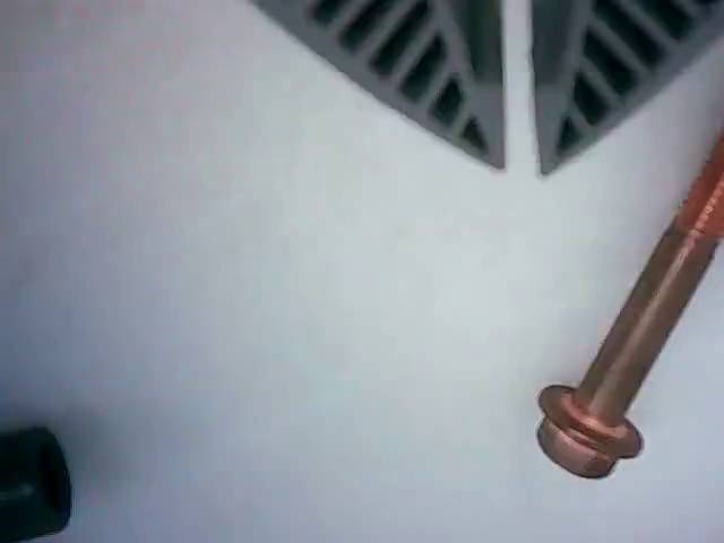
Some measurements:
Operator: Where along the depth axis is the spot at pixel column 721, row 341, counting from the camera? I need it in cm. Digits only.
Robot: 17.9
